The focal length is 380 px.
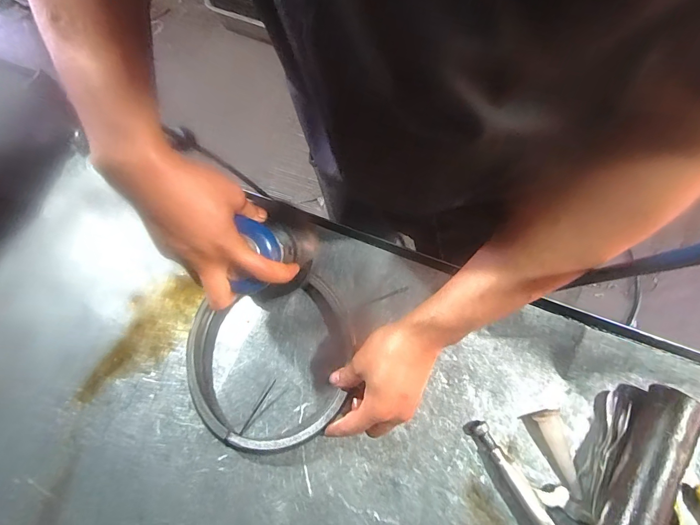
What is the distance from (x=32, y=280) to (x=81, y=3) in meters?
0.38

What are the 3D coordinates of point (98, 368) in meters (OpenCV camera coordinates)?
(-0.303, 0.126, 0.475)

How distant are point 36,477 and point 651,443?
644 millimetres

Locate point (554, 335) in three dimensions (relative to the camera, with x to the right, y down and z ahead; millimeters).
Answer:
(235, 82, 434)

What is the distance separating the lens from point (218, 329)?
0.47m

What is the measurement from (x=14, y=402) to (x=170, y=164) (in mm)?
382

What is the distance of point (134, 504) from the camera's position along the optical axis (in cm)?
42.3

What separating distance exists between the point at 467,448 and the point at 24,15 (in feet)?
7.66

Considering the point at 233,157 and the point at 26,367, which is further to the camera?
the point at 233,157

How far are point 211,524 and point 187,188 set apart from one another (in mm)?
347

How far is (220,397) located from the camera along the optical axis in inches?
17.56

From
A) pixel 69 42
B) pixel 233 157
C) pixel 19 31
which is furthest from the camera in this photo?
pixel 19 31

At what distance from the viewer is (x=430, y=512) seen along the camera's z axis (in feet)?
1.35

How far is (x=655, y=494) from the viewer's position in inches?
13.83

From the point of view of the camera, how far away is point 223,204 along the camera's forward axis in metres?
0.33

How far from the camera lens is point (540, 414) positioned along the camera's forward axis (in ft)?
1.38

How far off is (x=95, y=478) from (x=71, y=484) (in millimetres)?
26

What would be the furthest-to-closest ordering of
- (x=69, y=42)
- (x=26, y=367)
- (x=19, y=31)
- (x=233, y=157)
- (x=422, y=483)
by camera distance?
(x=19, y=31)
(x=233, y=157)
(x=26, y=367)
(x=422, y=483)
(x=69, y=42)

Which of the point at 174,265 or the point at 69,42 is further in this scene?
the point at 174,265

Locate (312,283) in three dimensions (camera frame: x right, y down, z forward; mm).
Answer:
(-46, 25, 477)

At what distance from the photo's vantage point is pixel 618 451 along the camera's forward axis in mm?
391

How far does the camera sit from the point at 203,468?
1.398ft

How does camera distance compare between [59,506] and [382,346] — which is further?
[59,506]
